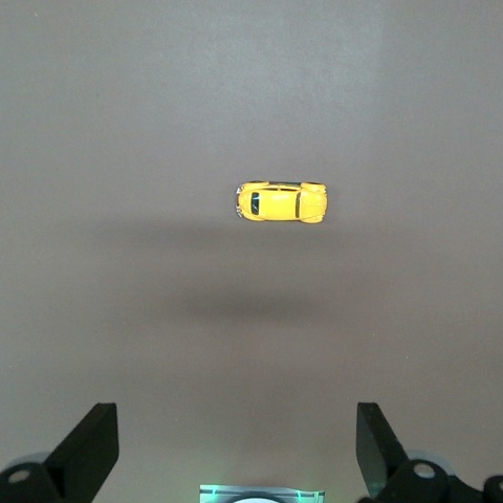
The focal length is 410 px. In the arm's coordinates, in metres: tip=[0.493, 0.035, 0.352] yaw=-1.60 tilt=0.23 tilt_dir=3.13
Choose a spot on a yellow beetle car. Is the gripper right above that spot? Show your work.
Yellow beetle car: pixel (262, 201)
Where the gripper would land: (253, 219)
Error right in the image ≈ 0.011 m
Error up in the image ≈ 0.022 m
Image right, in the arm's axes = (cos(yaw), sin(yaw)) = (cos(-1.60), sin(-1.60)) = (-0.029, -1.000)
Image up, in the arm's axes = (-sin(yaw), cos(yaw)) = (1.000, -0.029)
Move = error right × image right + error up × image up = 0.011 × (-0.029, -1.000) + 0.022 × (1.000, -0.029) = (0.022, -0.012) m
Target = tip + move = (0.493, 0.035) + (0.022, -0.012) = (0.515, 0.023) m
Distance to move = √(0.022² + (-0.012)²) = 0.025 m
Lined up (within 0.02 m)? 0.025 ≥ 0.02, so no
